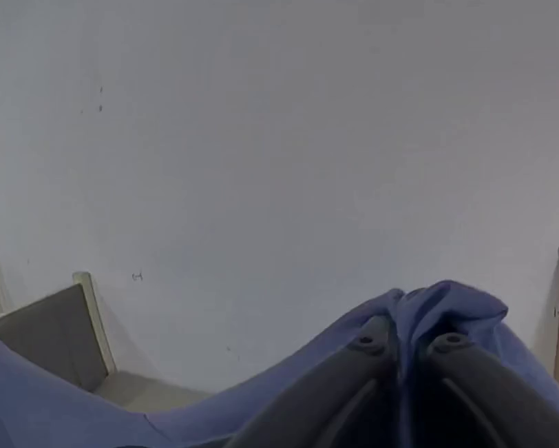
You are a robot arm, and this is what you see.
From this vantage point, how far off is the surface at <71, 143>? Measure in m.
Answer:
1.306 m
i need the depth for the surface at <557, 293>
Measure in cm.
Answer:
78.5 cm
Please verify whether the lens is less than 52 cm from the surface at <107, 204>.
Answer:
no
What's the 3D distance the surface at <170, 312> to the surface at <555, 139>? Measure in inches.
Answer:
47.6 in
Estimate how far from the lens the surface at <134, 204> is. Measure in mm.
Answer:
1218 mm
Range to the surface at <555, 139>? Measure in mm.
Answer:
700 mm
